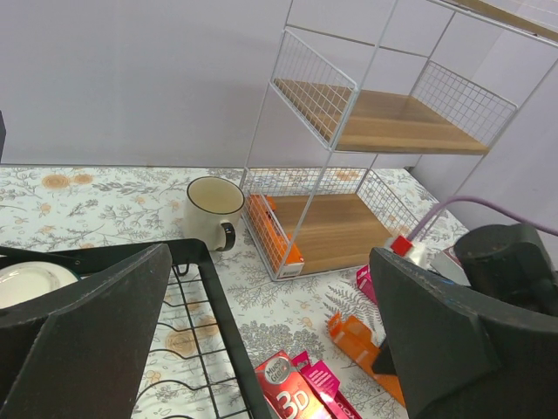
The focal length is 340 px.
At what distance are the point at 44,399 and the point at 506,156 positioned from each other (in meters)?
0.949

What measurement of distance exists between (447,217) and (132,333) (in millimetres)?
887

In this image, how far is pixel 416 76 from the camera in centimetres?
79.6

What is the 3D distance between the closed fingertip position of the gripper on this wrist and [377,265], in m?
0.046

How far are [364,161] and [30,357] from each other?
913 millimetres

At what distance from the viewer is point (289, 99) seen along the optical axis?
1.575ft

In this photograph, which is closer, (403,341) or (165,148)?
(403,341)

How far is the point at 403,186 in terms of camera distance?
0.909m

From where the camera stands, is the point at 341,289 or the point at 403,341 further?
the point at 341,289

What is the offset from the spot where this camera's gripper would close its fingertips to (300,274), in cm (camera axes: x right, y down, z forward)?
(4.7, 8.2, 40.7)

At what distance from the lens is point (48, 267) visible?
1.171ft

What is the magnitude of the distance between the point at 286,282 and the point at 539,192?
60.9 centimetres

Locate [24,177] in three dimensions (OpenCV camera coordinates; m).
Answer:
(-0.405, -0.057, 0.553)

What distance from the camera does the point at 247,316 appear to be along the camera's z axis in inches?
18.72

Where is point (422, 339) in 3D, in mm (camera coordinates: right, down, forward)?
(44, 37, 99)

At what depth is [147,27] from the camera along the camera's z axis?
533 mm

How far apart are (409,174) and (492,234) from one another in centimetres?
69.1

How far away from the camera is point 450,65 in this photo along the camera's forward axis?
810 mm

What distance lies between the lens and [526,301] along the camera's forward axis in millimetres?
309

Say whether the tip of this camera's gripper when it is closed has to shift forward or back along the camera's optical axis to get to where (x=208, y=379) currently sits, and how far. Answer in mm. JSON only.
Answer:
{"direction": "forward", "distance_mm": 243}

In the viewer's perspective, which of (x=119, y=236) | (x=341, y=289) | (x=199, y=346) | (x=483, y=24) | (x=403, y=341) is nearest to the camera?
(x=403, y=341)

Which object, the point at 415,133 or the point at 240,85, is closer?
the point at 415,133

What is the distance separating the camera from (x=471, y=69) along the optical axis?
0.841m

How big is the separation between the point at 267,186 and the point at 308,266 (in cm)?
23.1

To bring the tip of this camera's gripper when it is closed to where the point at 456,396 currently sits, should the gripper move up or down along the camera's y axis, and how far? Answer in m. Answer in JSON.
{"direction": "down", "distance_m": 0.026}

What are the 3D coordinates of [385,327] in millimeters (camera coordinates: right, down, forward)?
(44, 44, 131)

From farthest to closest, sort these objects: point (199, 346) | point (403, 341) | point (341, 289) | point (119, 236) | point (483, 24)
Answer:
point (483, 24), point (341, 289), point (119, 236), point (199, 346), point (403, 341)
